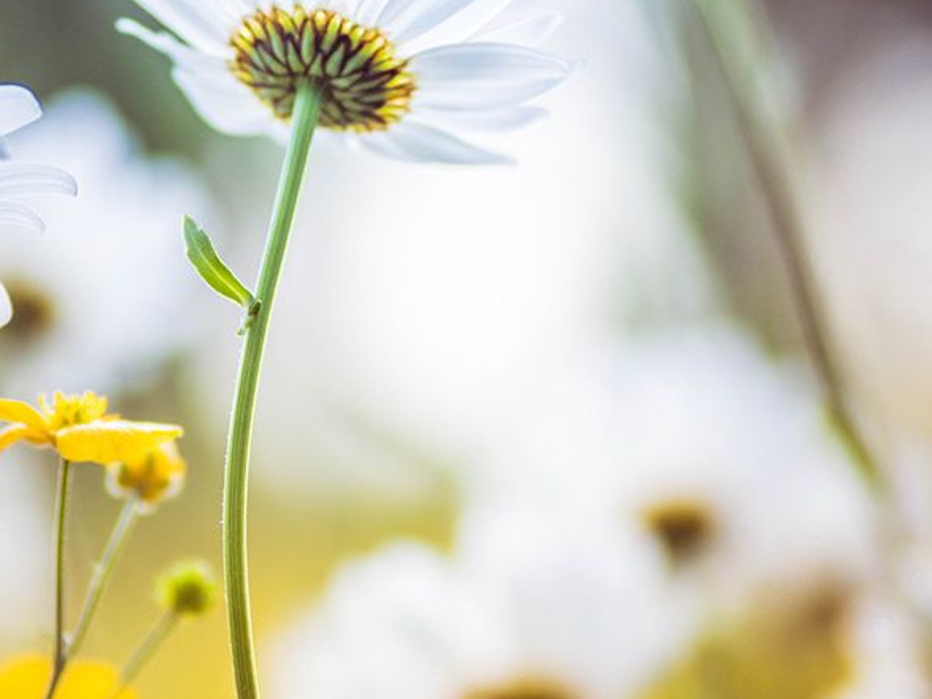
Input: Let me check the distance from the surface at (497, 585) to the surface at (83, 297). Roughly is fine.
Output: 8 cm.
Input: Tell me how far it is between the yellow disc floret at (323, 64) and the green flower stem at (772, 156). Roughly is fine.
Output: 9 cm.
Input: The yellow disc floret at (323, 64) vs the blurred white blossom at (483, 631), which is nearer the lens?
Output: The yellow disc floret.
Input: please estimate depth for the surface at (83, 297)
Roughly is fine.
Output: 25 cm.
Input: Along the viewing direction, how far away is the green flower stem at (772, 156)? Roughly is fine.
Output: 22 cm.
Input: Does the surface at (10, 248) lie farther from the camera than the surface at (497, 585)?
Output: Yes.
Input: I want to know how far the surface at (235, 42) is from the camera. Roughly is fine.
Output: 15 cm.
